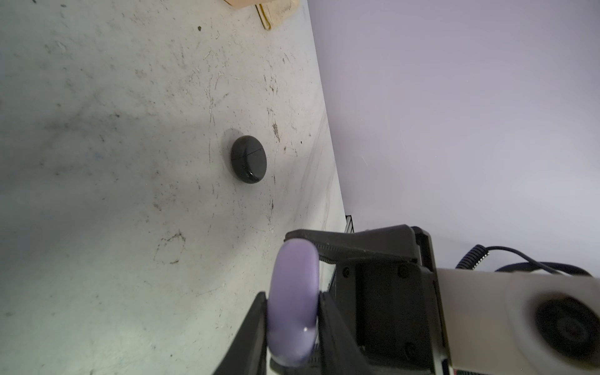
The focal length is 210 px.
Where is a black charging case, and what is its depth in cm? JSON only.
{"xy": [248, 158], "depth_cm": 22.1}
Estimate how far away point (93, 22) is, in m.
0.127
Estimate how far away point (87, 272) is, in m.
0.113
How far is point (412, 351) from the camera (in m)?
0.119
